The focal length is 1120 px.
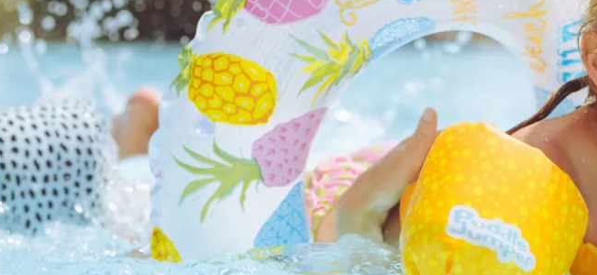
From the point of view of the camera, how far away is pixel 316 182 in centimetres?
356

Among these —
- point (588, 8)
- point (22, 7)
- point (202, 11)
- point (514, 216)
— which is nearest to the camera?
point (514, 216)

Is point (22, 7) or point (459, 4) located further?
point (22, 7)

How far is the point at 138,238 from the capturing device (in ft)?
13.2

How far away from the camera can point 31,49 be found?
13742 mm

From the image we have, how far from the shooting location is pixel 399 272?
2902 millimetres

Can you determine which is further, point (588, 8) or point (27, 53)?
point (27, 53)

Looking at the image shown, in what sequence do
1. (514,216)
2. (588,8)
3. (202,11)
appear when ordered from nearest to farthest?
(514,216)
(588,8)
(202,11)

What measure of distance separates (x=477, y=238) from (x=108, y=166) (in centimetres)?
210

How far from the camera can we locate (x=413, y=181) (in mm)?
2993

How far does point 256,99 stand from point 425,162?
55 centimetres

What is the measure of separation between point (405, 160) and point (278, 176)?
1.26ft

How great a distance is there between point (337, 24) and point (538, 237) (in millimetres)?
880

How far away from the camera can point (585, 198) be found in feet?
9.25

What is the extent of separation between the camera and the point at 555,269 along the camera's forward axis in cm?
255

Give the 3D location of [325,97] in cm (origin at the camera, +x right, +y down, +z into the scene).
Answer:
(8, -11, 315)

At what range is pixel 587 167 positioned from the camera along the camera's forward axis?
2813mm

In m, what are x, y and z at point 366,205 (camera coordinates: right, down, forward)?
(0.19, 0.19, 3.06)

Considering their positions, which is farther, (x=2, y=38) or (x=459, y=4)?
(x=2, y=38)

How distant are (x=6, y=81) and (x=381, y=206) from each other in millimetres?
7816

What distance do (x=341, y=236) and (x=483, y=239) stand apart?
744mm

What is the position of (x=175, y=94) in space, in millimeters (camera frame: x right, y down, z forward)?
(-330, -115, 3034)

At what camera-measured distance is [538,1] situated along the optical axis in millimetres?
3200
